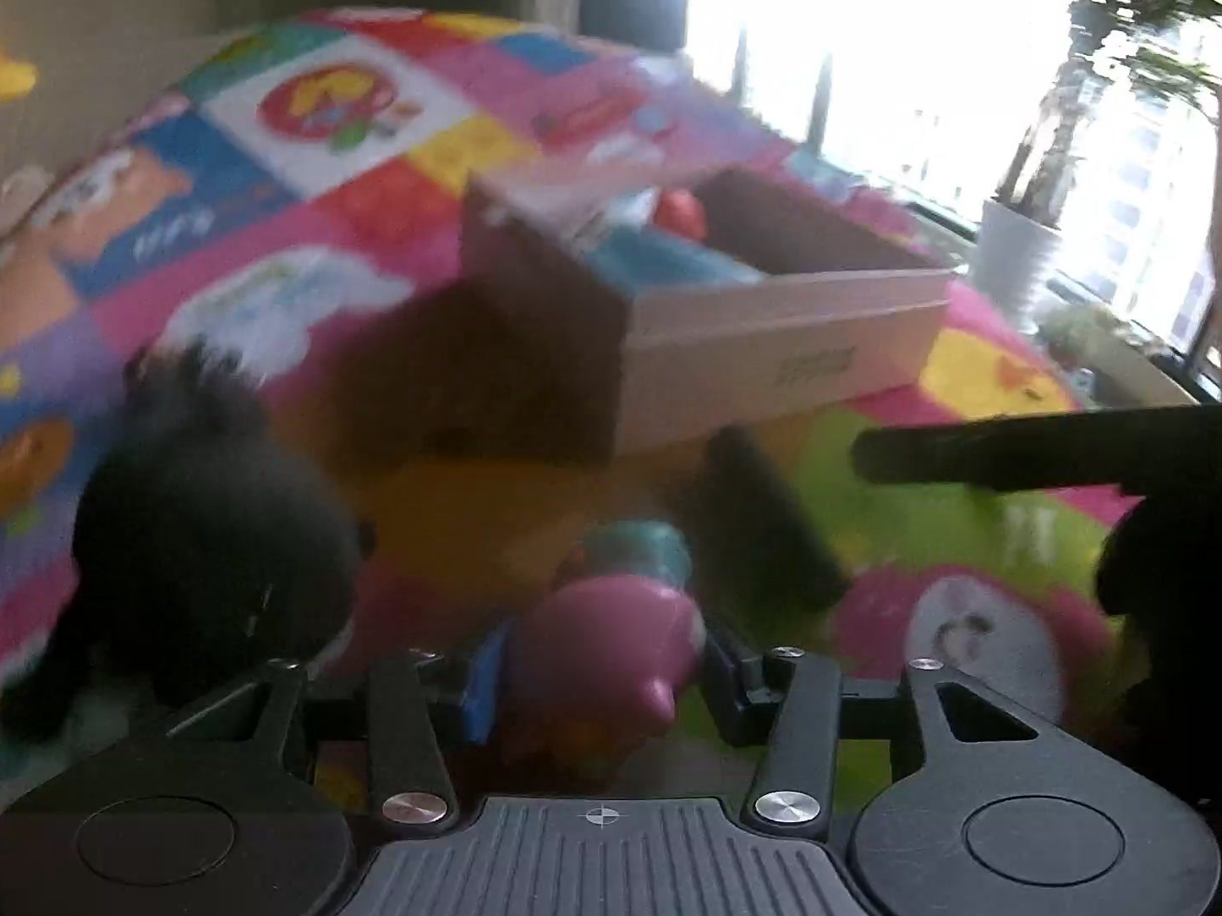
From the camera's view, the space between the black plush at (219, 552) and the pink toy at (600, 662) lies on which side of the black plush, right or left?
right
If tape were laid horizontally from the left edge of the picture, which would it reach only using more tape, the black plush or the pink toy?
the pink toy
